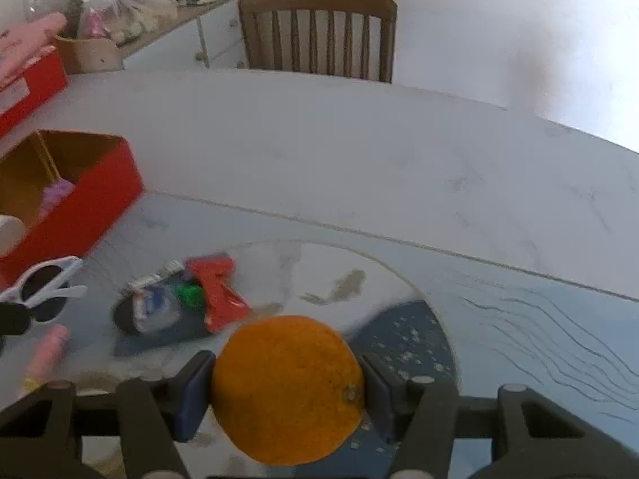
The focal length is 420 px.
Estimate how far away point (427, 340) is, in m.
0.282
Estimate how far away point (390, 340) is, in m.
0.286
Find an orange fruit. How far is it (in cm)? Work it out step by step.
Pixel: (286, 377)
Opposite edges: (211, 390), (362, 390)
Size in pixels = 362 - 211 = 151 px
Actual size ~ 4.4 cm
Depth = focal length * actual size / size in pixels = 420 * 4.4 / 151 = 12.2 cm
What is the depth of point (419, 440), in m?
0.069
